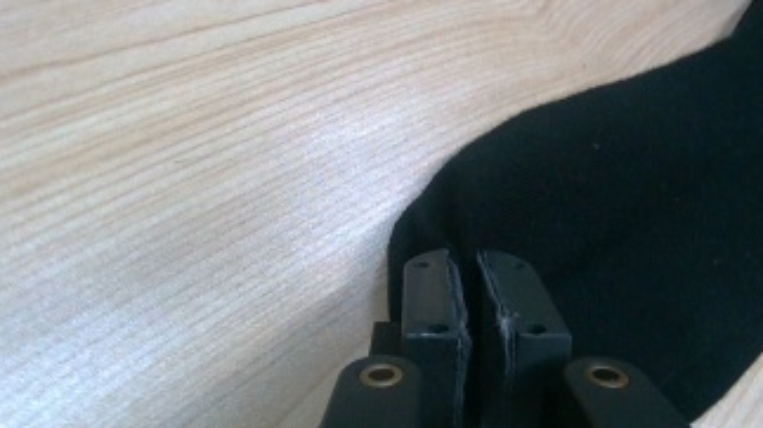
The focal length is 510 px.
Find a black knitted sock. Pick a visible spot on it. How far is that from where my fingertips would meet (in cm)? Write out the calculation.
Where the fingertips would meet: at (459, 313), depth ≈ 11.4 cm
Black knitted sock: at (695, 190), depth ≈ 14.8 cm
Ahead = object depth - fingertip depth = 14.8 - 11.4 = 3.4 cm
Right of the fingertips ≈ 7.2 cm
Down from the fingertips ≈ -3.3 cm
Total distance = √(ahead² + right² + down²) = √(3.4² + 7.2² + (-3.3)²) = 8.6 cm
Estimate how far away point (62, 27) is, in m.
0.124
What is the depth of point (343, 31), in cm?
14.7
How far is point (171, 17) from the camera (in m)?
0.133
